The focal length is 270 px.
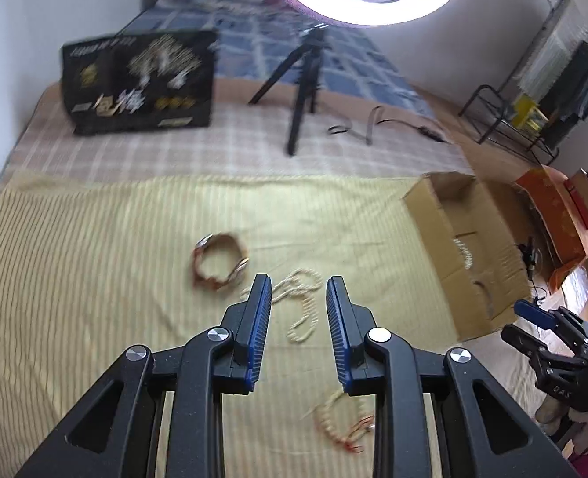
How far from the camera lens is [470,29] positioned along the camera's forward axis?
1.144 metres

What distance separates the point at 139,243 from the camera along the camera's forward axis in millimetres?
259

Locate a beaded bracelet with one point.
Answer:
[343,419]

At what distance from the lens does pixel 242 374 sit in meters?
0.067

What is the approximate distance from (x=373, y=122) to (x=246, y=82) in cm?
27.4

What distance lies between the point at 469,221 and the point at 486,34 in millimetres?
1926

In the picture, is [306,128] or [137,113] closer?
[137,113]

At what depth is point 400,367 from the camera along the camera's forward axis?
2.49 inches

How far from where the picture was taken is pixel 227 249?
29.0 centimetres

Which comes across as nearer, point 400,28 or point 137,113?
point 137,113

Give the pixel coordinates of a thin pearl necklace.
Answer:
(312, 317)

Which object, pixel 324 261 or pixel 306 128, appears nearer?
pixel 324 261

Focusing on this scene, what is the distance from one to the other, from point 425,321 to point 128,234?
37.3 centimetres

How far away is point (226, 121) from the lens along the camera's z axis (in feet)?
1.281

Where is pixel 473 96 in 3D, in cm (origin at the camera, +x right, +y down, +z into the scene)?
(132.7, -101.2, 145.1)

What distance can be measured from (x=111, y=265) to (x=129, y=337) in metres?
0.078

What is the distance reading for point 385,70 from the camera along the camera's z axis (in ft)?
2.584

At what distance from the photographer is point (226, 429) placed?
20.1cm

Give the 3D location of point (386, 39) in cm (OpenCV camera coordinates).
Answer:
(59.5, -124.9, 130.0)
